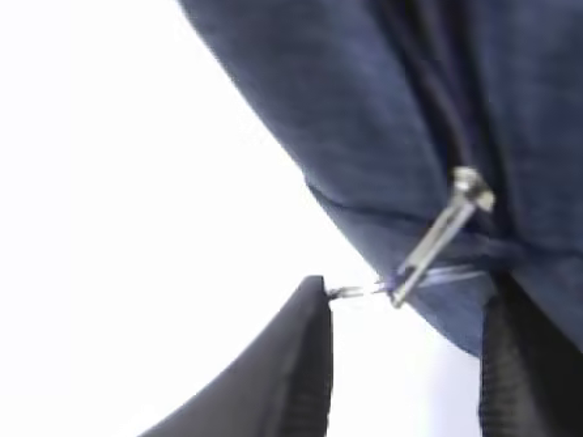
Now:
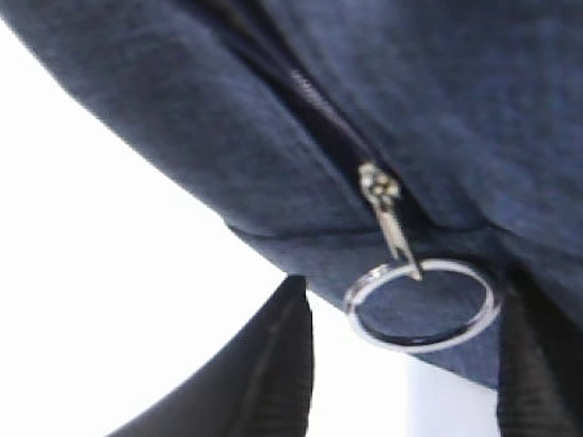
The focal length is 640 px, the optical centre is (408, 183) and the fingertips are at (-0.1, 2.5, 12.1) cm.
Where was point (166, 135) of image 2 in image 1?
[277, 86]
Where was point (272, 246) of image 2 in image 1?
[346, 216]
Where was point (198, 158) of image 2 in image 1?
[299, 116]
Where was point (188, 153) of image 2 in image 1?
[292, 109]
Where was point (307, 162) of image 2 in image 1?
[409, 145]
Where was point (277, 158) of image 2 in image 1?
[379, 134]
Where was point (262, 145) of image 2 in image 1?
[367, 117]
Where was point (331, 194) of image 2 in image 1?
[422, 182]
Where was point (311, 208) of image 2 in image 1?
[397, 191]
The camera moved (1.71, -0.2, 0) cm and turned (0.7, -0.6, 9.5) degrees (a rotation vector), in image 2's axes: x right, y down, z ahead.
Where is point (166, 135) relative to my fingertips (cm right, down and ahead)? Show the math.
In image 1: (277, 86)
Lens distortion: small
Without the rotation = (277, 86) rotated by (-0.7, 0.6, -9.5) degrees = (271, 116)
Parallax in x = 271 − 166 = 105 px
Pixels from centre = 271 − 408 = -137 px
Depth = (focal length × move right − pixels from centre × move ahead) ÷ parallax = (640 × 1.71 − (-137) × 0) ÷ 105 = (1094.4 − 0) ÷ 105 = 1094.4 ÷ 105 = 10.4 cm
Right of the camera = (x − centre x) × depth ÷ focal length = (166 − 408) × 10.4 ÷ 640 = -3.9 cm
Down from the camera = (y − centre y) × depth ÷ focal length = (135 − 183) × 10.4 ÷ 640 = -0.8 cm
Offset = (right, down, depth) − fingertips = (-3.9, -0.8, 10.4) − (-0.1, 2.5, 12.1) = (-3.8, -3.3, -1.7) cm
Would closing now pinch that exact spot? no
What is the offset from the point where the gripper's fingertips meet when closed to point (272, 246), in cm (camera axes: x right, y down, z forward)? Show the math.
In image 1: (346, 216)
Lens distortion: small
Without the rotation = (346, 216) rotated by (-0.7, 0.6, -9.5) degrees = (360, 233)
Parallax in x = 360 − 272 = 88 px
Pixels from centre = 360 − 408 = -48 px
Depth = (focal length × move right − pixels from centre × move ahead) ÷ parallax = (640 × 1.71 − (-48) × 0) ÷ 88 = (1094.4 − 0) ÷ 88 = 1094.4 ÷ 88 = 12.4 cm
Right of the camera = (x − centre x) × depth ÷ focal length = (272 − 408) × 12.4 ÷ 640 = -2.6 cm
Down from the camera = (y − centre y) × depth ÷ focal length = (246 − 183) × 12.4 ÷ 640 = 1.2 cm
Offset = (right, down, depth) − fingertips = (-2.6, 1.2, 12.4) − (-0.1, 2.5, 12.1) = (-2.5, -1.3, 0.3) cm
Would closing now pinch that exact spot? maybe
